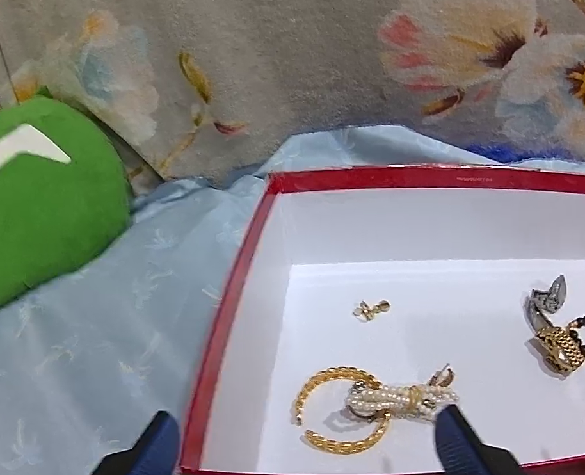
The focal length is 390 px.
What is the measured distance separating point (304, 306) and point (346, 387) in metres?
0.090

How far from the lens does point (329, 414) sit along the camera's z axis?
0.218 m

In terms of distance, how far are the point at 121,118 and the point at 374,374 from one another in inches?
17.45

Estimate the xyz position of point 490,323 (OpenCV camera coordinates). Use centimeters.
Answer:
(15.0, 6.1, 26.6)

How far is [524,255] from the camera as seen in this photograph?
321 millimetres

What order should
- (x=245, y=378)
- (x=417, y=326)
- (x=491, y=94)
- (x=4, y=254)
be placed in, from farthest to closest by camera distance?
(x=491, y=94)
(x=4, y=254)
(x=417, y=326)
(x=245, y=378)

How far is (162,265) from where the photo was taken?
0.374 meters

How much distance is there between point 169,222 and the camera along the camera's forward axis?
44.1cm

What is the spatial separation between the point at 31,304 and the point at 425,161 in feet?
1.492

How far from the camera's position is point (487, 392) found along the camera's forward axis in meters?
0.214

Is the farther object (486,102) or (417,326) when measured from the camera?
(486,102)

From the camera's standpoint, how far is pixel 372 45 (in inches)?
15.53

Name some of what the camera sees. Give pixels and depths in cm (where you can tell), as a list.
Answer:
- light blue sheet (15, 401): 24.7 cm
- green round cushion (4, 215): 36.9 cm
- gold chain bracelet (336, 417)
- small earring (370, 309): 29.5 cm
- pearl bracelet (400, 401)

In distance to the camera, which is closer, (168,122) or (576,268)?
(576,268)

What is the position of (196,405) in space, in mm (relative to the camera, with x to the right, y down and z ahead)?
(-38, 63, 137)

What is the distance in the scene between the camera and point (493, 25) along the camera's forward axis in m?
0.343

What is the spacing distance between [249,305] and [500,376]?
0.171m

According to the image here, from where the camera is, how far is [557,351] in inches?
8.48
